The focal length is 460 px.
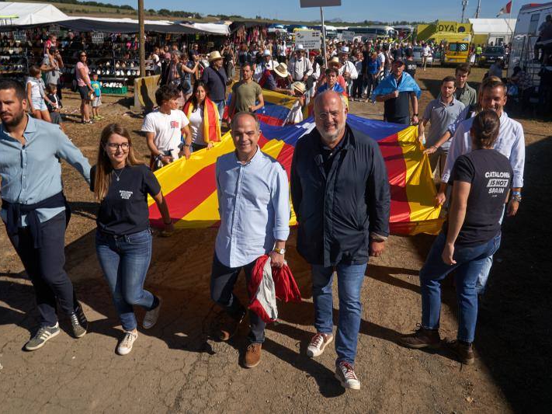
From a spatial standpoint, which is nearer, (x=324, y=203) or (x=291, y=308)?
(x=324, y=203)

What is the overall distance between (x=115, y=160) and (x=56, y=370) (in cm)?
165

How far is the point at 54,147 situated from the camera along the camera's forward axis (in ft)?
10.9

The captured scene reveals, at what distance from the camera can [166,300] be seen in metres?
4.37

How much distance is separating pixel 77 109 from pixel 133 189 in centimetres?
1277

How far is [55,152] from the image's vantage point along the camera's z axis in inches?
132

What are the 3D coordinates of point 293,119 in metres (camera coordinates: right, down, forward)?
(0.33, -1.61, 8.40)

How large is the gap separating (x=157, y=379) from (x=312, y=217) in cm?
165

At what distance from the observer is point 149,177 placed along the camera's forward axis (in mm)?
3350

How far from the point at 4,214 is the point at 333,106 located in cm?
247

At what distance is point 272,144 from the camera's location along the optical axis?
5.81m

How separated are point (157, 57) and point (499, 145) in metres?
17.7

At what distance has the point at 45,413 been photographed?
9.92 ft

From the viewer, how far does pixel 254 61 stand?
1005 inches

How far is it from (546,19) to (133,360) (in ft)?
60.8

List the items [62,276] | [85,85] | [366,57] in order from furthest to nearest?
[366,57], [85,85], [62,276]

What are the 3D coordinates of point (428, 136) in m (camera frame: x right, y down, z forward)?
(1.98, -0.92, 5.98)

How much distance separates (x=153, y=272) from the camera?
4913mm

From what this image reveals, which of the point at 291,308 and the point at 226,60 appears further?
the point at 226,60

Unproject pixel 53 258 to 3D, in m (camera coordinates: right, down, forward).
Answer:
(-1.66, 0.38, 3.38)

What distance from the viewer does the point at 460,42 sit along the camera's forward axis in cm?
3364

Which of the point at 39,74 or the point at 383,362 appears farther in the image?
the point at 39,74

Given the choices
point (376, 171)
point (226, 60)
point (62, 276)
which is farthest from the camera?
point (226, 60)
